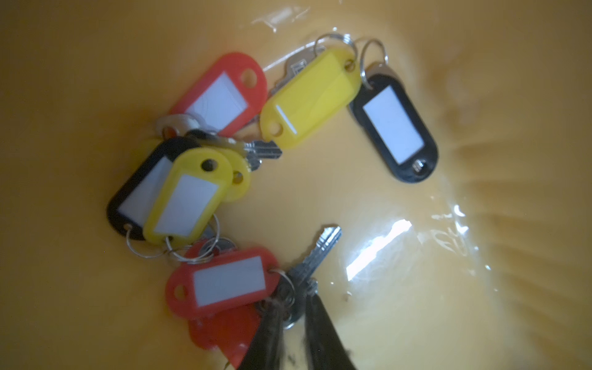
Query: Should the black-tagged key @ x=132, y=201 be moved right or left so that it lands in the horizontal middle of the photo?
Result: Right
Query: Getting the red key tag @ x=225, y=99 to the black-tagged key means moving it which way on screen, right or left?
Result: Left
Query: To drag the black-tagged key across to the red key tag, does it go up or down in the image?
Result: Up
